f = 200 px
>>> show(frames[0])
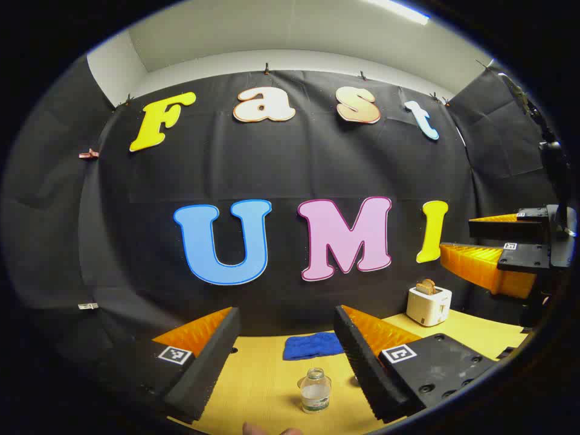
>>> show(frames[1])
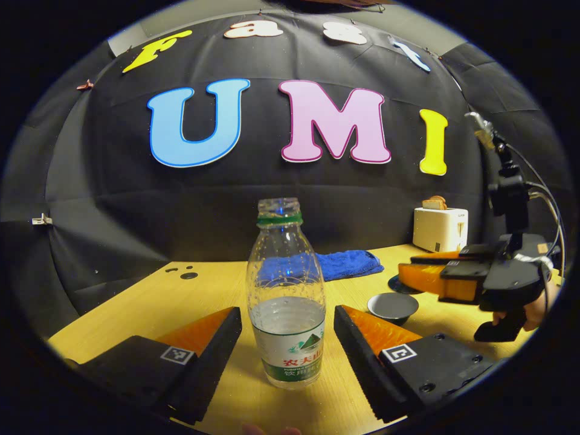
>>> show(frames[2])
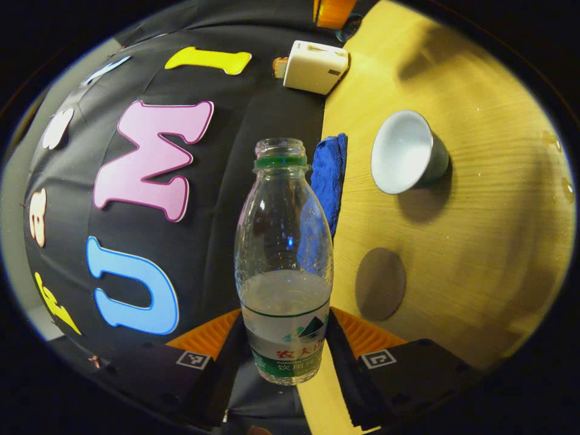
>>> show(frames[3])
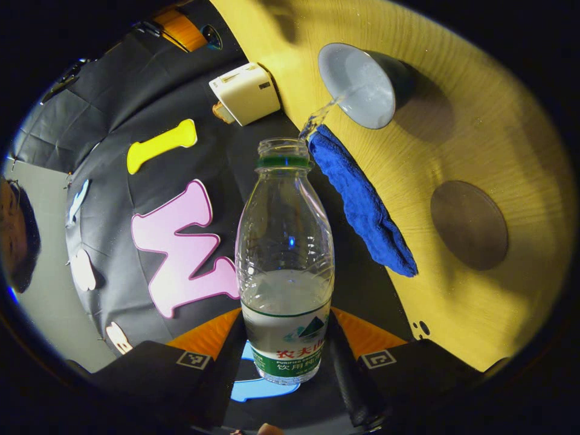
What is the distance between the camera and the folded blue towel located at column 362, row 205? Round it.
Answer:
37 cm
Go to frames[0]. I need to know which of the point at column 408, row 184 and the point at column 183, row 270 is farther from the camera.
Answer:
the point at column 408, row 184
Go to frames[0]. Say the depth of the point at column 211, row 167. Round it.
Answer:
60 cm
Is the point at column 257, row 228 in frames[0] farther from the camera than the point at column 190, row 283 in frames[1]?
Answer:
yes
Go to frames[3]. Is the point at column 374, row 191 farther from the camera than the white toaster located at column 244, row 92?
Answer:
no
